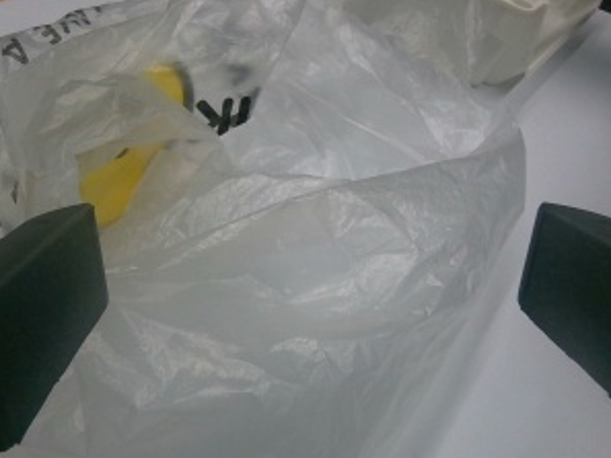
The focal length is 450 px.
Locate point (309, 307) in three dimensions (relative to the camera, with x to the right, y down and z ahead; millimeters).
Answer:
(1, 25, 141)

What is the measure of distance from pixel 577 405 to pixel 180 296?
210 millimetres

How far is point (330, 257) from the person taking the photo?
0.151 meters

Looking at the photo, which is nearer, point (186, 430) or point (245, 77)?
point (186, 430)

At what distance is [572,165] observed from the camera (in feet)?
1.179

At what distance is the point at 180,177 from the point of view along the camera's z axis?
20.3 centimetres

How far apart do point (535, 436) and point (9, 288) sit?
232 mm

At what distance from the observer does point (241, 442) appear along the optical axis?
10.9cm

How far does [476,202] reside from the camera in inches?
7.61

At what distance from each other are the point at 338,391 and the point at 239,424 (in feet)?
0.094

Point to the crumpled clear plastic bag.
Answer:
(289,255)

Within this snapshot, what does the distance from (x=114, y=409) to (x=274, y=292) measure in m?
0.057

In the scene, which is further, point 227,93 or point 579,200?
point 579,200

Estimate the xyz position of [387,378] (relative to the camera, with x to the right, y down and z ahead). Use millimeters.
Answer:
(26, 48, 143)

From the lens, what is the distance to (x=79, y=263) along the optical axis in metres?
0.080

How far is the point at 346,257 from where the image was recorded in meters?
0.153

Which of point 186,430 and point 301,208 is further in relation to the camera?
point 301,208

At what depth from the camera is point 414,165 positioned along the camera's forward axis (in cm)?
31.7
